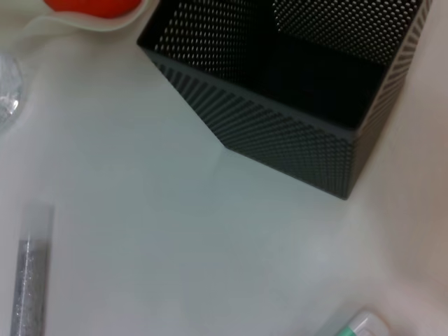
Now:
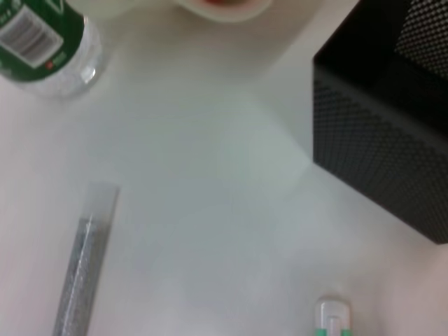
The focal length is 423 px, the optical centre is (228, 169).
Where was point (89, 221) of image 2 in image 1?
[27, 242]
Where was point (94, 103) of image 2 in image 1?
[22, 132]
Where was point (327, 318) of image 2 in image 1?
[256, 287]
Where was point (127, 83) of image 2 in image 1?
[48, 108]
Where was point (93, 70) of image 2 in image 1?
[15, 101]
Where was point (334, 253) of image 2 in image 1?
[255, 226]
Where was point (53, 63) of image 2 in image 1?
out of view
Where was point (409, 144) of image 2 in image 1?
[239, 103]
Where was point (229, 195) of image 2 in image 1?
[155, 192]
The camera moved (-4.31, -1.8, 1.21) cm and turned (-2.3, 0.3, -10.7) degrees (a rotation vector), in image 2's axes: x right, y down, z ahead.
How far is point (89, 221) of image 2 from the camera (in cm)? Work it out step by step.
Same point in image 1: (27, 242)
Lens distortion: small
Without the rotation = (27, 242) rotated by (2.3, -0.3, 10.7) degrees = (17, 186)
Disparity in x = 17 - 89 = -72 px
Pixels from centre = 17 - 228 = -211 px
Depth = (focal length * move right - pixels from centre * move ahead) / disparity = (423 * (-4.31) - (-211) * 1.21) / (-72) = (-1823.13 - (-255.31)) / (-72) = -1567.82 / (-72) = 21.8 cm
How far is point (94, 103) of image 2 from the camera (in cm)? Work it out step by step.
Same point in image 1: (22, 132)
Lens distortion: small
Without the rotation = (22, 132) rotated by (2.3, -0.3, 10.7) degrees = (30, 77)
Disparity in x = 30 - 94 = -64 px
Pixels from centre = 30 - 228 = -198 px
Depth = (focal length * move right - pixels from centre * move ahead) / disparity = (423 * (-4.31) - (-198) * 1.21) / (-64) = (-1823.13 - (-239.58)) / (-64) = -1583.55 / (-64) = 24.7 cm
